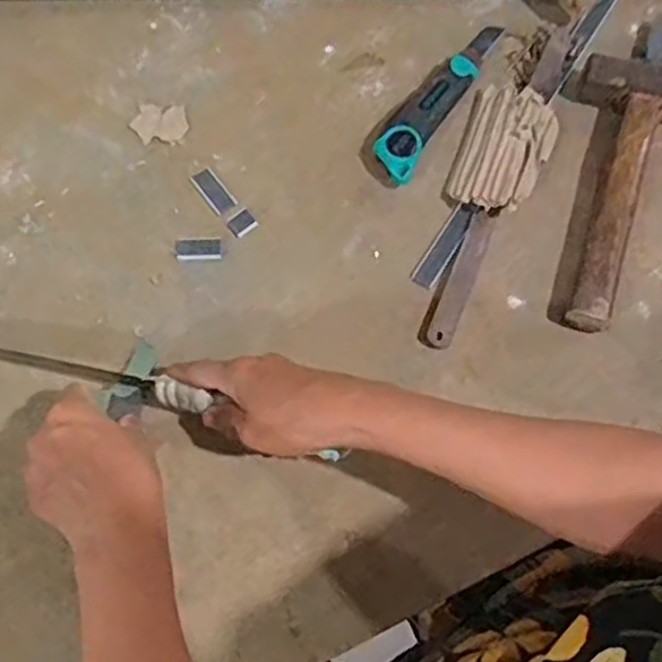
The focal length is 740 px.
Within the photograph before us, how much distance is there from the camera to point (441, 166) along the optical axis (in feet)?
1.971

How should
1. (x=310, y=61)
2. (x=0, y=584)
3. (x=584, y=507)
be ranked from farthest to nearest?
(x=310, y=61)
(x=0, y=584)
(x=584, y=507)

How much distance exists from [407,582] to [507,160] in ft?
1.088

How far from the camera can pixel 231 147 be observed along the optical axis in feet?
2.029

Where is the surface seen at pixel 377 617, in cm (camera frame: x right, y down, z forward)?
(3.1, 19.2, 48.6)

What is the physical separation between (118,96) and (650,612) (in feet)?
1.828

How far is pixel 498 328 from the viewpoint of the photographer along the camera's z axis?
55.4cm

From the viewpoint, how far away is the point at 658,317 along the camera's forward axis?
55.7 cm

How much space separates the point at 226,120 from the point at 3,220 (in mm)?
195

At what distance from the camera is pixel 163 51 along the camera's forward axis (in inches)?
25.61

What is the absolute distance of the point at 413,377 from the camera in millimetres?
541

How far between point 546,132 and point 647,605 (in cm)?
41.3

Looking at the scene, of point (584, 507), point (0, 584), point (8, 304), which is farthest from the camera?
point (8, 304)

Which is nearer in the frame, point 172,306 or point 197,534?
point 197,534

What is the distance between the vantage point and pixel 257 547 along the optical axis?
50.3 cm

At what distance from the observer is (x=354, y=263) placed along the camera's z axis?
1.904 ft

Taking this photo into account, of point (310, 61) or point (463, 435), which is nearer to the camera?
point (463, 435)

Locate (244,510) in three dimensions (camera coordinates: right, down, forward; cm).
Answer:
(-6.0, 12.6, 51.3)

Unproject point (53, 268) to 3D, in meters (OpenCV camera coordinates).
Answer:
(-0.213, -0.047, 0.577)

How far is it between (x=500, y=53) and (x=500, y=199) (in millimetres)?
157

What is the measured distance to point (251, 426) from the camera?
0.445 meters

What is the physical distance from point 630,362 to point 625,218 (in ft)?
0.359

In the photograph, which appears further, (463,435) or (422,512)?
(422,512)
